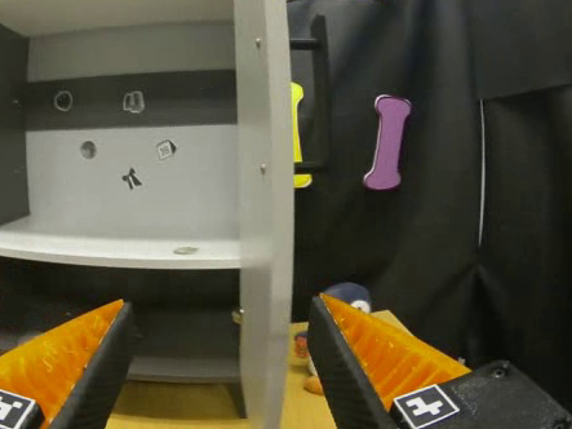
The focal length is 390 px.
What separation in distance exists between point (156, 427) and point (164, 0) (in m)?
0.806

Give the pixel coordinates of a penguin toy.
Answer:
[353,295]

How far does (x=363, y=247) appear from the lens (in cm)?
109.5

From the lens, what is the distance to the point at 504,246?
1036mm

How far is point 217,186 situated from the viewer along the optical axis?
2.552ft

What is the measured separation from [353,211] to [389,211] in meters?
0.114

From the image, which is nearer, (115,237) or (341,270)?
(115,237)

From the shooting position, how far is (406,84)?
101.2cm

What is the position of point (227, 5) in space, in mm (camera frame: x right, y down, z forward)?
(-88, -412, 590)

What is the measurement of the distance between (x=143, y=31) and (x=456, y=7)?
0.976 m

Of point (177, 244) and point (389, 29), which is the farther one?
point (389, 29)

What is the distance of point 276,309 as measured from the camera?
273 mm

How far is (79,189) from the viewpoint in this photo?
29.35 inches

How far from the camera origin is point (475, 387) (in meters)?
0.083

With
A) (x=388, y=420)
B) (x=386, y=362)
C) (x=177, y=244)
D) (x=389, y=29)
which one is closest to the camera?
(x=388, y=420)

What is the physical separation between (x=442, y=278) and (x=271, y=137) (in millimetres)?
1092

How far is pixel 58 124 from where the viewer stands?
70.5 cm

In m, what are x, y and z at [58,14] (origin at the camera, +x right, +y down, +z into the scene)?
(-0.407, -0.415, 0.538)
